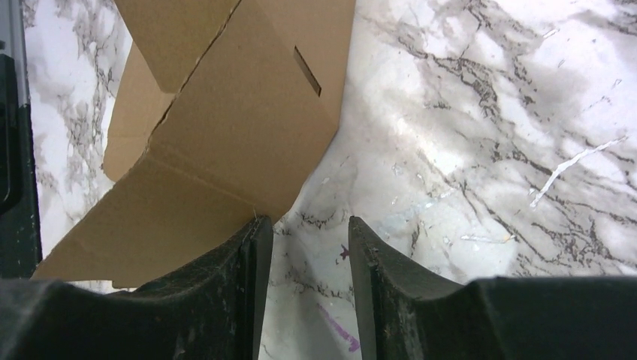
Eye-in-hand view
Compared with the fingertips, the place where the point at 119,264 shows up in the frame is lower.
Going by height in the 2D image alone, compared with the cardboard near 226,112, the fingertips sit lower.
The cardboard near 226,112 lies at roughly 10.9 centimetres from the camera.
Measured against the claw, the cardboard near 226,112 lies left.
